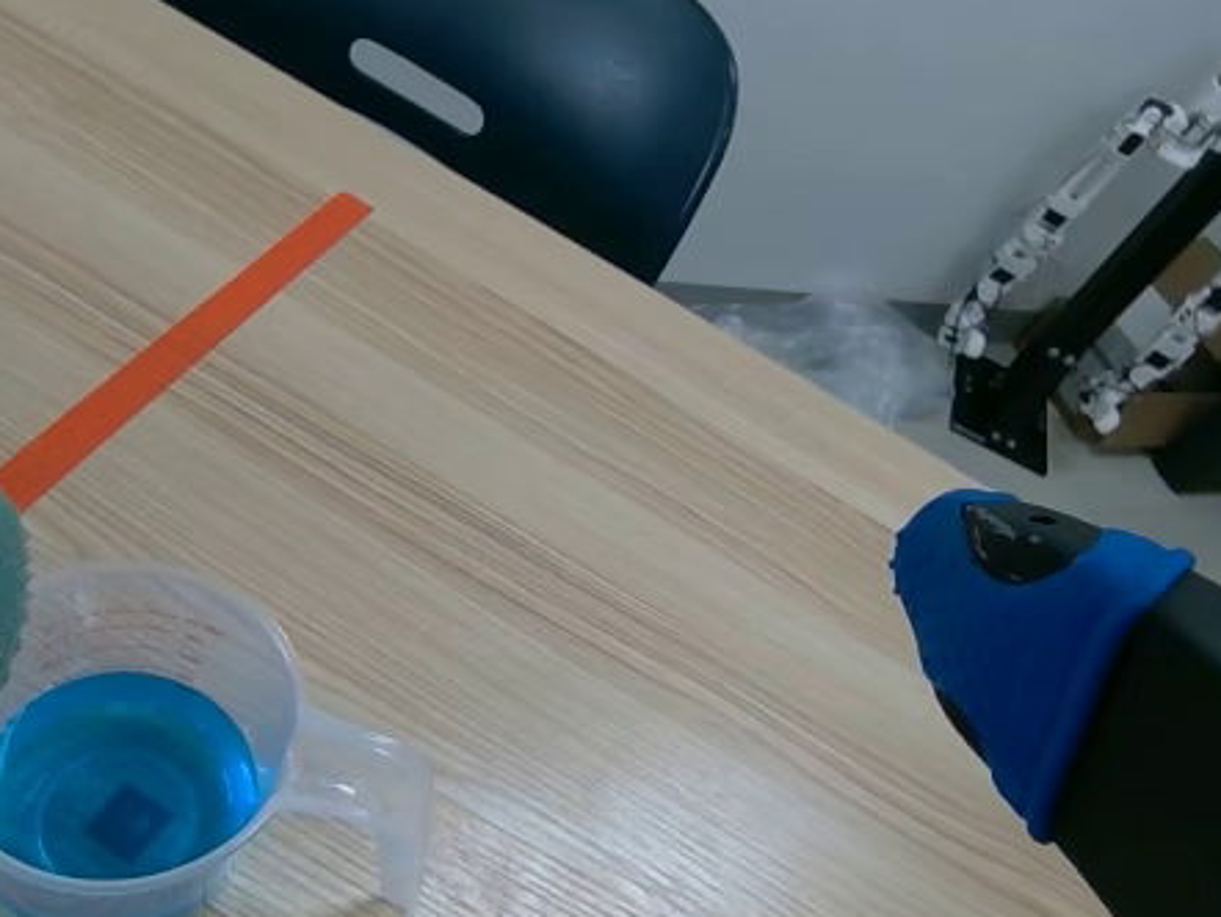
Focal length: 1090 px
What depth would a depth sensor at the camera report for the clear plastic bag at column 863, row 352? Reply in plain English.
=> Close to 178.8cm.
